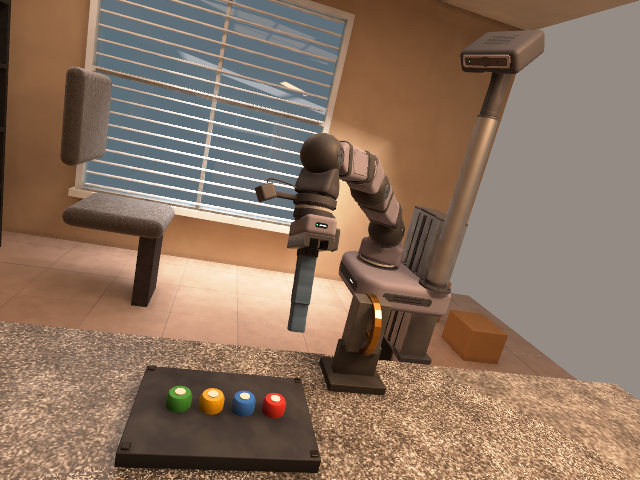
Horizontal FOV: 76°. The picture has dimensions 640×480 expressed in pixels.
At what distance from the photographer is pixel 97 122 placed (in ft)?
8.487

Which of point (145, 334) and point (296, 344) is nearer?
point (145, 334)

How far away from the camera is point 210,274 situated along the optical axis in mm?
3520

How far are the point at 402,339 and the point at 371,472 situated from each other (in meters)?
0.642

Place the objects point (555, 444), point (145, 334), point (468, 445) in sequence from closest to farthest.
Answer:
point (468, 445), point (555, 444), point (145, 334)

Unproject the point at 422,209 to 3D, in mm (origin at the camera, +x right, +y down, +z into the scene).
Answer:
(321, -96, 1290)

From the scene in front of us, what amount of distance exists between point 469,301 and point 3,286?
13.350ft

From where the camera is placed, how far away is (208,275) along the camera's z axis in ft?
11.447

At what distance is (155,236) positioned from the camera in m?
2.561

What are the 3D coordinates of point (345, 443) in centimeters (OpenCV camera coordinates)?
(4.2, 33.7, 68.2)

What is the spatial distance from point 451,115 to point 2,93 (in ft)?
11.690

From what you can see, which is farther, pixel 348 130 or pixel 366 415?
pixel 348 130

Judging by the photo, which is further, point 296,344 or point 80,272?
point 80,272

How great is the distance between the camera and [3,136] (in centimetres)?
289.0

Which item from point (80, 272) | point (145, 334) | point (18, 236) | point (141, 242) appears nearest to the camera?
point (145, 334)

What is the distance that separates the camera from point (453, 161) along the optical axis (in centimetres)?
399.5

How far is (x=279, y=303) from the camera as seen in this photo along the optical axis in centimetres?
327.0

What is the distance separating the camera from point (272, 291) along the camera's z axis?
3472 millimetres

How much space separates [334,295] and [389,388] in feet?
9.335

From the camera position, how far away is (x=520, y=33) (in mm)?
949

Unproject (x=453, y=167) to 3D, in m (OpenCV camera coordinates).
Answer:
(1.300, -0.706, 4.013)

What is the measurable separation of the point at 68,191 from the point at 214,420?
10.880ft

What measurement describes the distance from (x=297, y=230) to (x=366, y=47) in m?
3.363
